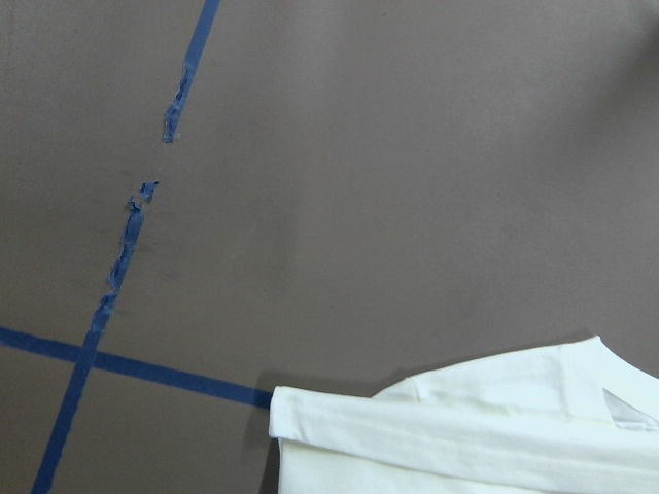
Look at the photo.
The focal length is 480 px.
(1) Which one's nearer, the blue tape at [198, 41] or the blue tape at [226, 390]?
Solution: Pretty sure it's the blue tape at [226, 390].
